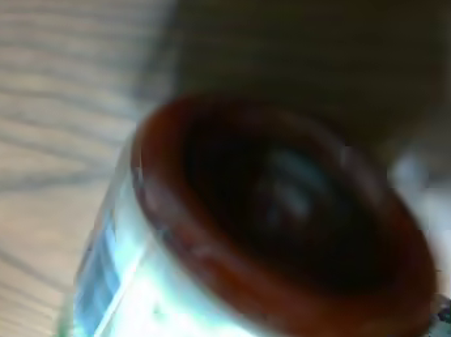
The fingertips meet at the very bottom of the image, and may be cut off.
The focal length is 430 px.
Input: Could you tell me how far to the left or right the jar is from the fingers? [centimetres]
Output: My estimate is 1.3 cm right.
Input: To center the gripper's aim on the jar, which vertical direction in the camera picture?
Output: Up.
